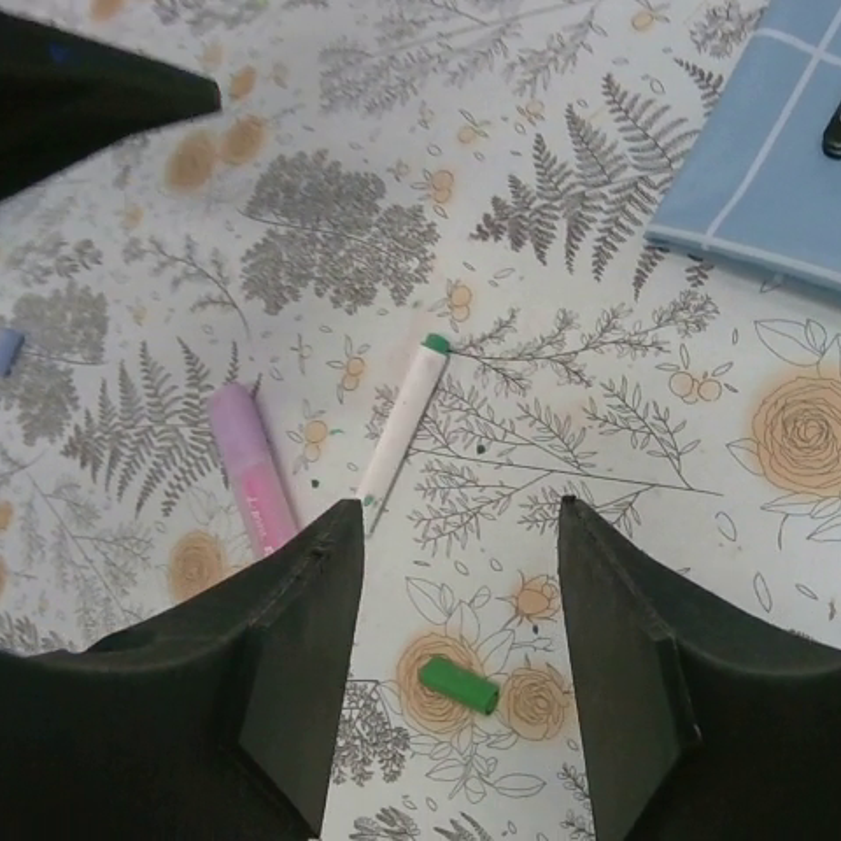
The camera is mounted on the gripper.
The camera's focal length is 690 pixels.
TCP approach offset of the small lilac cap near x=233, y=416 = 5 inches
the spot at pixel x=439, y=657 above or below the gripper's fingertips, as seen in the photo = below
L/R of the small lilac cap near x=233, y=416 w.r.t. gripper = left
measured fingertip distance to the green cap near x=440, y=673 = 6 inches
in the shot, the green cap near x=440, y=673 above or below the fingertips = below
